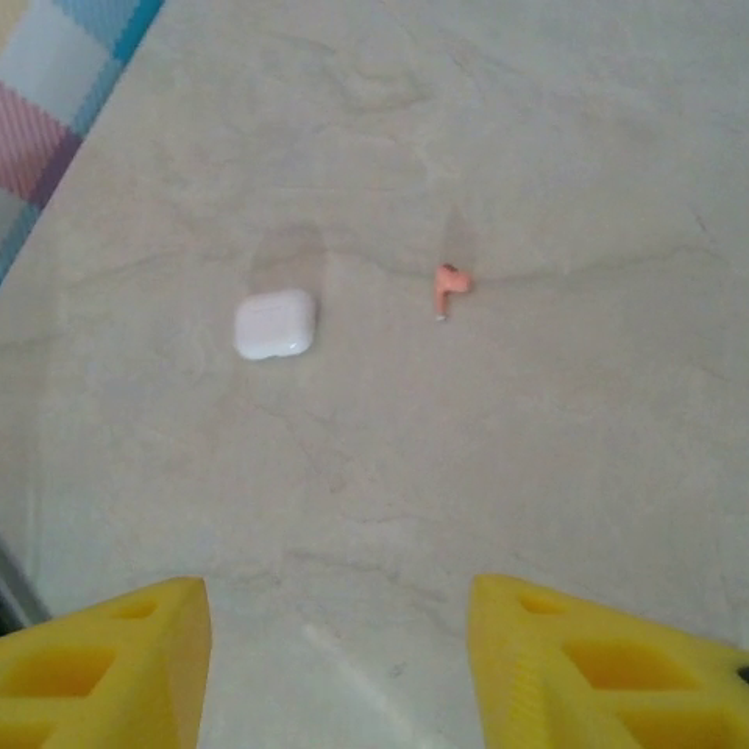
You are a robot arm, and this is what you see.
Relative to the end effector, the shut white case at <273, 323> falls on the left.
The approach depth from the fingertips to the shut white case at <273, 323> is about 31 cm.
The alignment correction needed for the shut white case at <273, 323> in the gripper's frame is 4 cm to the left and 7 cm down.
